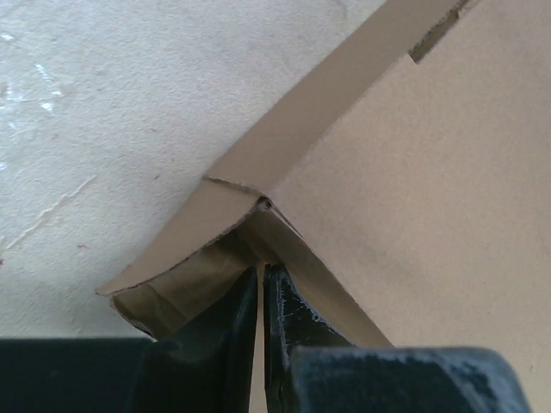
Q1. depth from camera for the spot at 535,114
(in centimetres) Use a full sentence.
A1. The scene depth at the spot at 535,114 is 14.7 centimeters.

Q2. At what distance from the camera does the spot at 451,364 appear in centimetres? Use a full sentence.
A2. The image puts the spot at 451,364 at a depth of 3.3 centimeters.

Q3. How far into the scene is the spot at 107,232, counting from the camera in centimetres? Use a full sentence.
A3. The distance from the camera to the spot at 107,232 is 13.6 centimeters.

